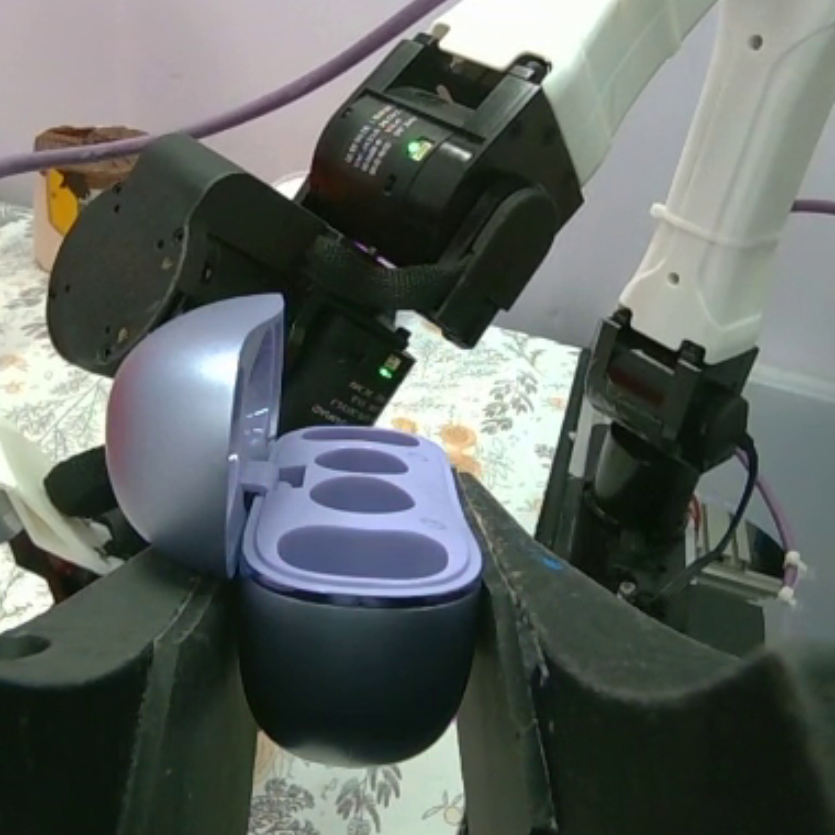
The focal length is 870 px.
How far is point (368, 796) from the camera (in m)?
0.377
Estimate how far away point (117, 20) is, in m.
0.817
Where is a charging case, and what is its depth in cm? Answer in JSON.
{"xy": [337, 528], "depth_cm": 9.9}
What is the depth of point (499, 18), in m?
0.286
